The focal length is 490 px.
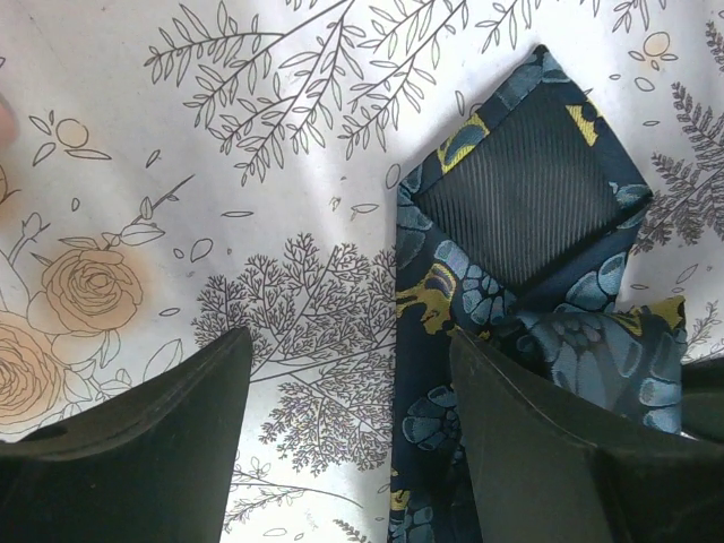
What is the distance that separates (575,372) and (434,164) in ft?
0.229

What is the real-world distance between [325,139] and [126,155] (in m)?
0.054

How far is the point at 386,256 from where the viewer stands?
5.91 inches

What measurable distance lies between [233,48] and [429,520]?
161 mm

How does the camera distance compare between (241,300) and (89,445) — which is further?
(241,300)

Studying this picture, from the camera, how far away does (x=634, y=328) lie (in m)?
0.143

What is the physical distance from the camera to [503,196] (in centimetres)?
14.5

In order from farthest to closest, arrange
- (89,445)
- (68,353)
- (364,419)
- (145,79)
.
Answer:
(364,419)
(68,353)
(145,79)
(89,445)

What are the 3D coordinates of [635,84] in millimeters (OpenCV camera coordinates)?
(81, -56, 144)

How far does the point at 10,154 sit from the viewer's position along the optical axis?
125 millimetres

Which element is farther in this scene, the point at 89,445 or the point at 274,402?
the point at 274,402

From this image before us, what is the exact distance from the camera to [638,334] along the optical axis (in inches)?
5.64

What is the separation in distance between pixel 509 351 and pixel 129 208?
11.5 cm

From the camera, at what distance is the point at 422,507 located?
166 mm

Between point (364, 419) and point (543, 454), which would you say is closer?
point (543, 454)

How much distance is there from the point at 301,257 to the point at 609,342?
0.093 meters

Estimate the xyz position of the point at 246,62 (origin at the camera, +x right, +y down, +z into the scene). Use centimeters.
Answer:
(-3.0, -5.4, 12.7)

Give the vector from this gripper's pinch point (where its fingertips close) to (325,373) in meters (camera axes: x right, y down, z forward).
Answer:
(-0.009, 0.013, 0.011)

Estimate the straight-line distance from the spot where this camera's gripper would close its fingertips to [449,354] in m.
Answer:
0.032

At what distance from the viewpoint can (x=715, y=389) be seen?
0.139 meters

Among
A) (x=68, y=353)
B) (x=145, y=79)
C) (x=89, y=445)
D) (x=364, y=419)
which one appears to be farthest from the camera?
(x=364, y=419)

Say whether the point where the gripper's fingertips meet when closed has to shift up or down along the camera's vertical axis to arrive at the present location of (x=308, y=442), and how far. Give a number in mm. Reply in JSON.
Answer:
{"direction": "down", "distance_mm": 39}

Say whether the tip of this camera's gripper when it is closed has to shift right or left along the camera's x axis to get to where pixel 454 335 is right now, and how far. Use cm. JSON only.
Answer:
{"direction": "right", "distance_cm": 3.1}

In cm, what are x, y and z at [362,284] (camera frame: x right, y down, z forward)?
(0.0, 0.4, 15.2)

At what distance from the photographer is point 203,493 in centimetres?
10.3

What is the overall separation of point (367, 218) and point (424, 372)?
0.053m

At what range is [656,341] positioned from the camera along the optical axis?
0.145m
